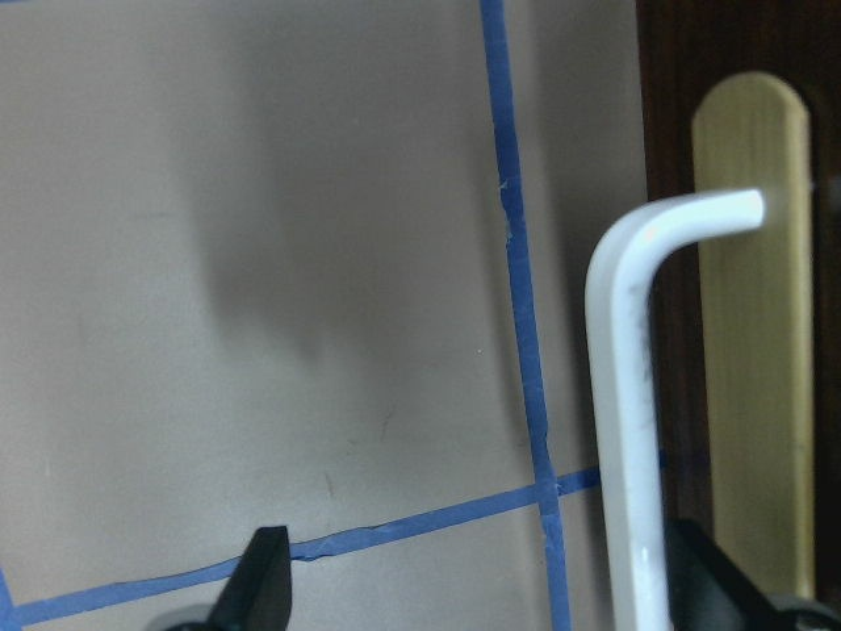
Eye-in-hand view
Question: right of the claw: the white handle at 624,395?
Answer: yes

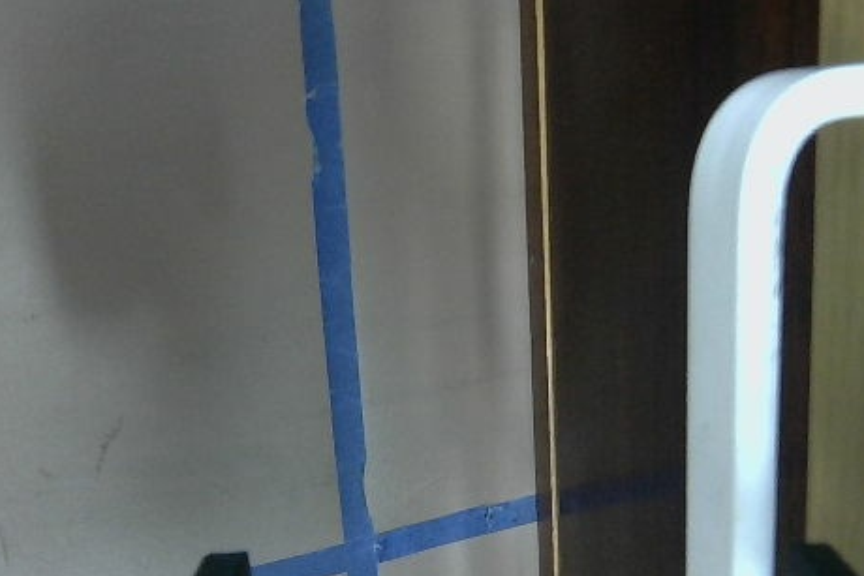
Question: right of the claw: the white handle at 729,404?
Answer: yes

